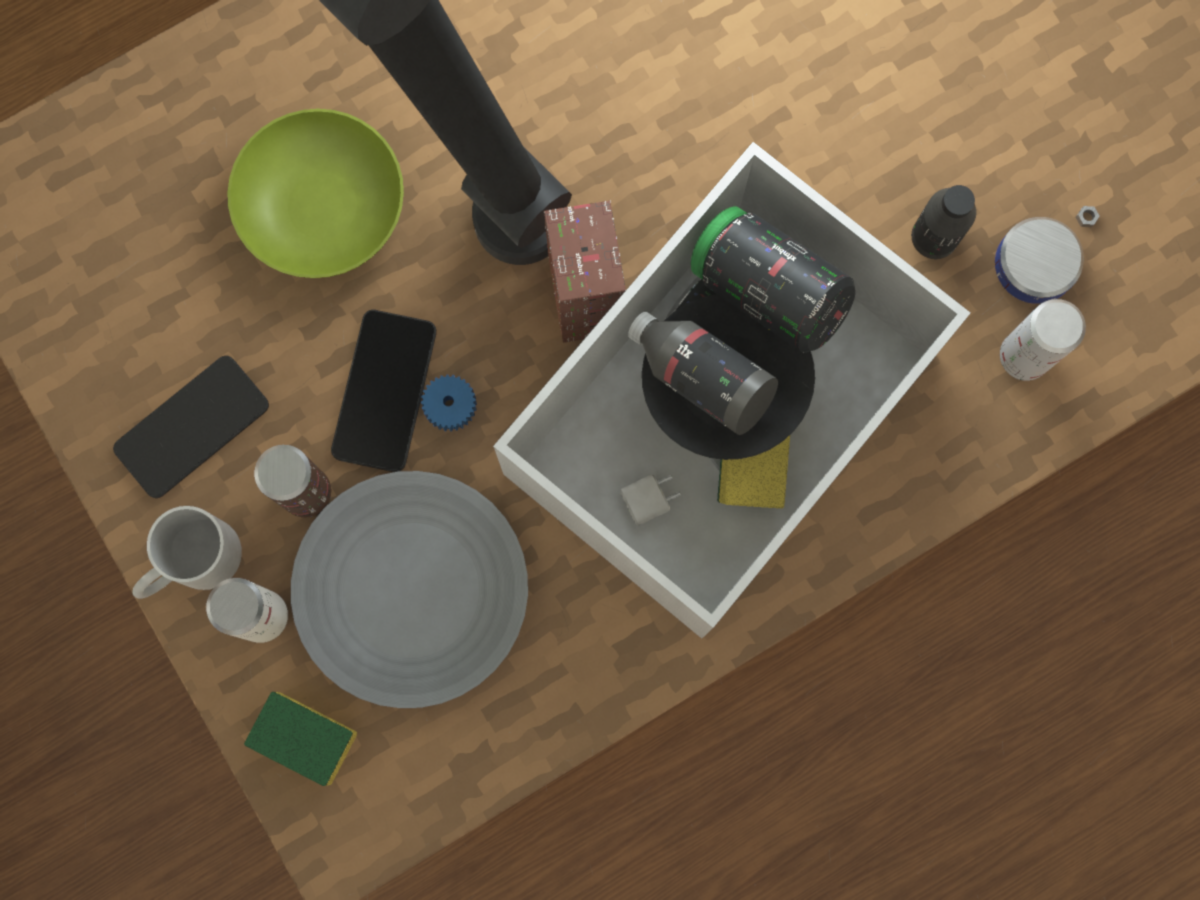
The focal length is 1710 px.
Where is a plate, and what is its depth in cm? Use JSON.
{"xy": [409, 589], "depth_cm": 171.5}
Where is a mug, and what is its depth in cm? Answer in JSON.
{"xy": [189, 551], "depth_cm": 172.1}
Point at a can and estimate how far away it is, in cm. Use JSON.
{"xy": [246, 610], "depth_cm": 158.1}
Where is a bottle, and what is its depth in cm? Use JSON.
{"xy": [944, 222], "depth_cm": 168.1}
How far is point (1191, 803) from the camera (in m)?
2.443
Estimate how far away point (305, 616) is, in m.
1.695
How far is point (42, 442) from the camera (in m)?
2.528
